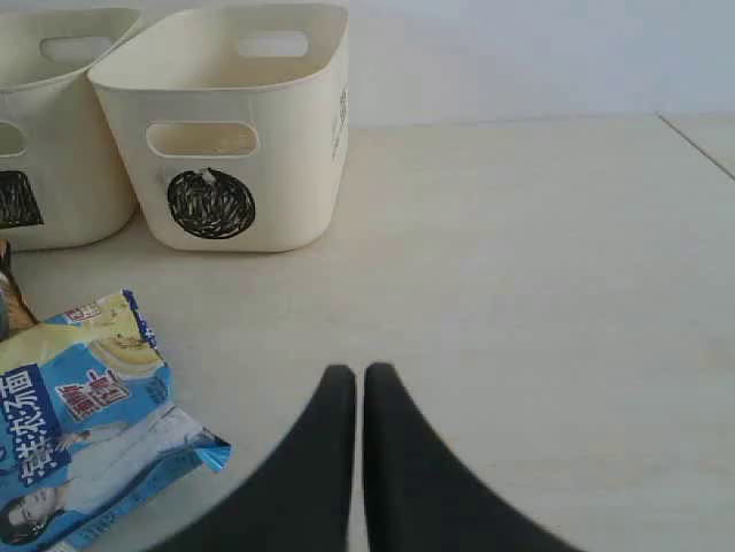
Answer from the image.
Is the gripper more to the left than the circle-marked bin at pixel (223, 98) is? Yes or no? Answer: No.
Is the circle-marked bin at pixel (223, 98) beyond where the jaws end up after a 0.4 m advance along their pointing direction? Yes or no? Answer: No.
